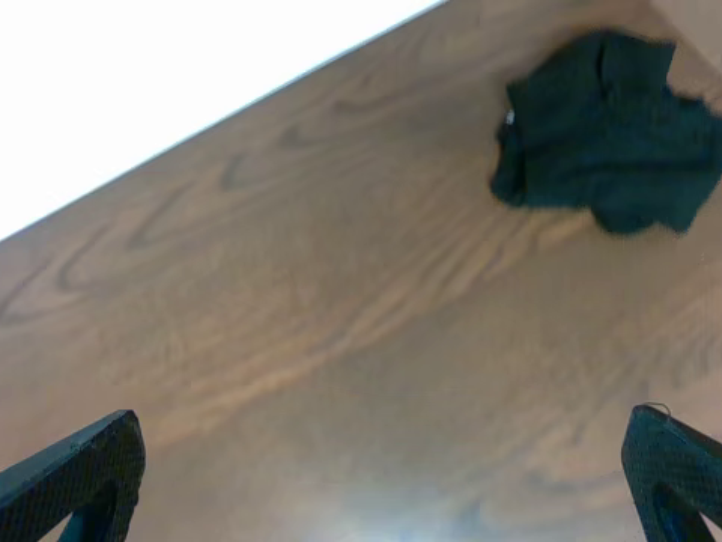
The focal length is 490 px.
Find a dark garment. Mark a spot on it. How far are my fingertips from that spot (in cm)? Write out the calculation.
Where the fingertips would meet: pixel (378, 448), depth ≈ 9.5 cm
Dark garment: pixel (618, 148), depth ≈ 47.4 cm
Forward = object depth - fingertip depth = 47.4 - 9.5 = 37.9 cm
Right of the fingertips ≈ 23.4 cm
Down from the fingertips ≈ -15.2 cm
Straight-line distance = √(forward² + right² + down²) = √(37.9² + 23.4² + (-15.2)²) = 47.1 cm
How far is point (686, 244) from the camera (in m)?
0.489
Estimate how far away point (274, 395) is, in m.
0.518
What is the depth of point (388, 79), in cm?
60.8
